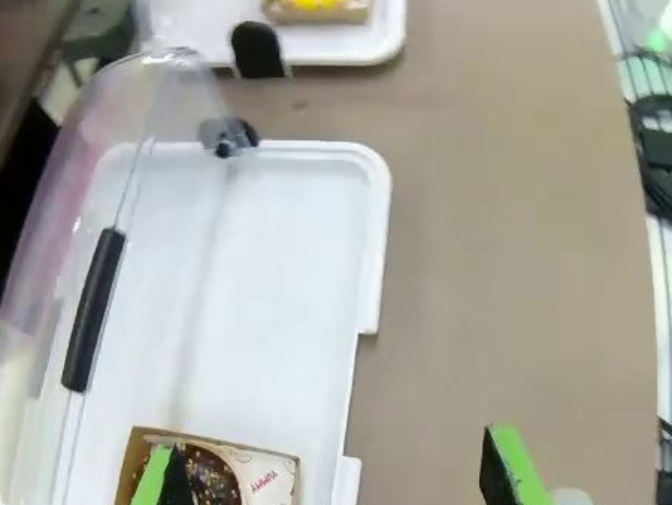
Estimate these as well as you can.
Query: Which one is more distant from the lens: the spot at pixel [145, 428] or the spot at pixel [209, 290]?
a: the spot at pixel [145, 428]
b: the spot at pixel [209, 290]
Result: b: the spot at pixel [209, 290]
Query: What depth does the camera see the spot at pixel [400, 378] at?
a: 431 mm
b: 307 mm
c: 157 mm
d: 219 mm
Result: a: 431 mm
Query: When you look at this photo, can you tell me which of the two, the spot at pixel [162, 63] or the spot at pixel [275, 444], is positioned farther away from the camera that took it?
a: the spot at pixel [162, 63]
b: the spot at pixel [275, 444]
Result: b: the spot at pixel [275, 444]
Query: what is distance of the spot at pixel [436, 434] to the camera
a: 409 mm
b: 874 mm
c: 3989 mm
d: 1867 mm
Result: a: 409 mm
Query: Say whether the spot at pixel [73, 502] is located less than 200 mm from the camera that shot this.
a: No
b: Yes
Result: a: No
